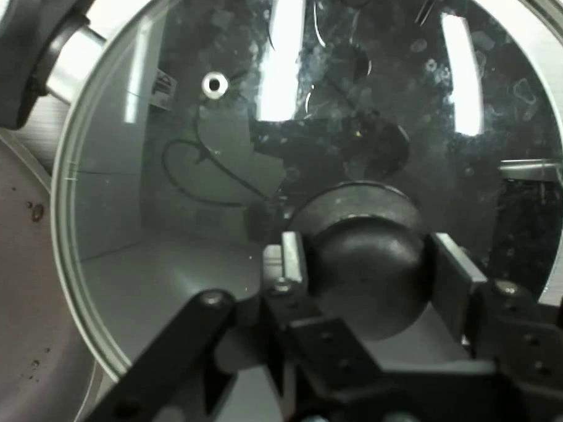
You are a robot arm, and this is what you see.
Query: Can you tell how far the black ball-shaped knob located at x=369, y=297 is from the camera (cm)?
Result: 15.7
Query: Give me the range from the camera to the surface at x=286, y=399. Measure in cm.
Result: 11.3
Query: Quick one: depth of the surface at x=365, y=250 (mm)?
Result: 155
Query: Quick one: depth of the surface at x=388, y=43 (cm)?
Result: 19.0
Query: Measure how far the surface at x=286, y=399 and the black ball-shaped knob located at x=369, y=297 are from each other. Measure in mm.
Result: 56
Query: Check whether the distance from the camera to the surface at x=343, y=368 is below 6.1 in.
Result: Yes.
